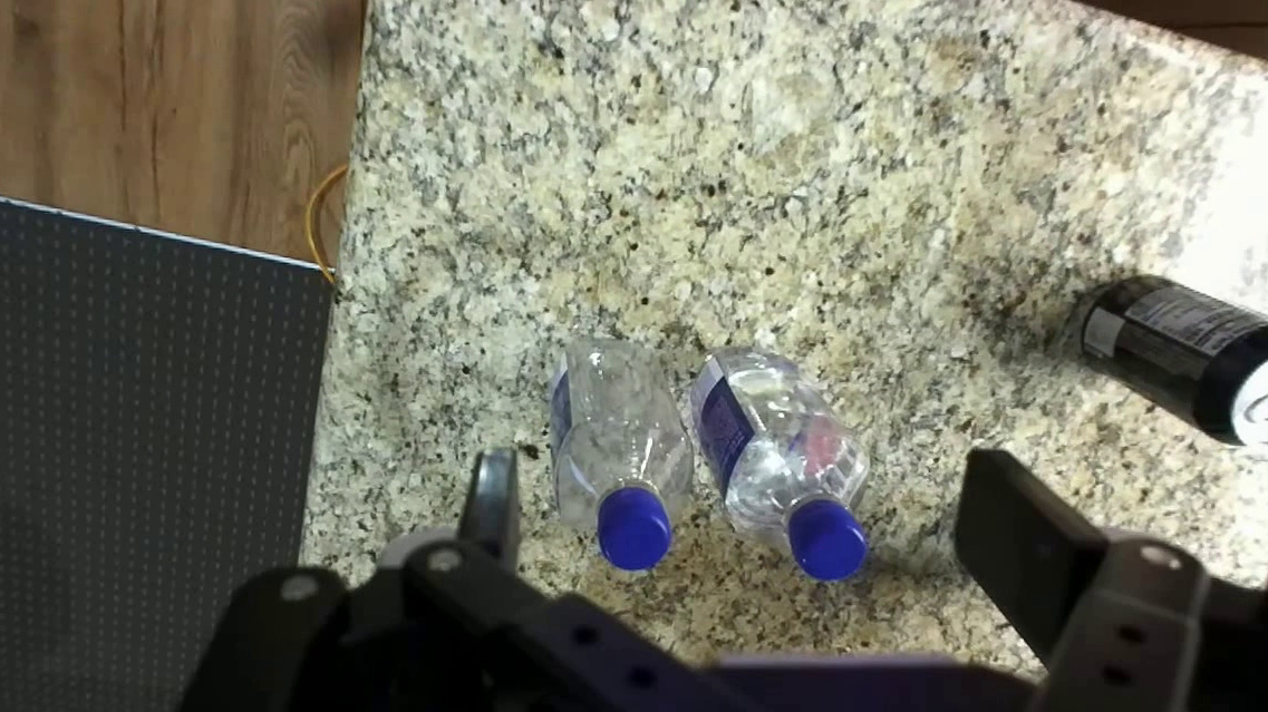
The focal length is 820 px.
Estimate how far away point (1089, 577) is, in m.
0.124
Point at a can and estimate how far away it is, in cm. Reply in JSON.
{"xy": [1182, 352], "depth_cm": 41.8}
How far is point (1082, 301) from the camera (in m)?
0.496
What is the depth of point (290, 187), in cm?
126.1
